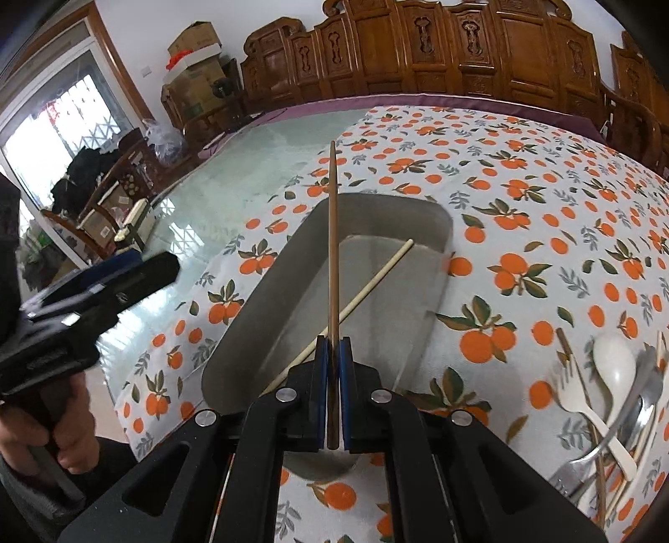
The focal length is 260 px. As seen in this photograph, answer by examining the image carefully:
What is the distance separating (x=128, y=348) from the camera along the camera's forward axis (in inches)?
11.26

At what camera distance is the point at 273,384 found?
0.194 meters

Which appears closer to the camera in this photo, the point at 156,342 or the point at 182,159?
the point at 156,342

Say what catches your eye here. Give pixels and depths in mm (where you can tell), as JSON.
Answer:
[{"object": "tray", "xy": [402, 301], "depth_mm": 204}, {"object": "white fork", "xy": [586, 409]}, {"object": "pale chopstick", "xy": [372, 282], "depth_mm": 221}, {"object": "white spoon", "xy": [615, 368]}]

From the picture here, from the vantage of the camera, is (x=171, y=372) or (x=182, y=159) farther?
(x=182, y=159)

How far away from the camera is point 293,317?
0.748ft

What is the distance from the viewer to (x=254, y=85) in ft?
4.450

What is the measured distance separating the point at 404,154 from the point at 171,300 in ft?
1.336

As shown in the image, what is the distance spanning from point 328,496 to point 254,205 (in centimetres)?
39.8

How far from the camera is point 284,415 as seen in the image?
7.2 cm

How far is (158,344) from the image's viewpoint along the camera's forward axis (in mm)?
264

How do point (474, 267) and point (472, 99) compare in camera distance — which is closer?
point (474, 267)

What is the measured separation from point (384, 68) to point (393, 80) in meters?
0.078

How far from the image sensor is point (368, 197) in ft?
0.721

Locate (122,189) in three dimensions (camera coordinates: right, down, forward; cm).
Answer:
(-92.9, -41.0, 79.5)

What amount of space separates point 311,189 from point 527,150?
35.5 centimetres

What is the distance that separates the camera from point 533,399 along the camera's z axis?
12.4 cm

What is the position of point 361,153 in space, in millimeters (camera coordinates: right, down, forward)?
(46, -212, 385)
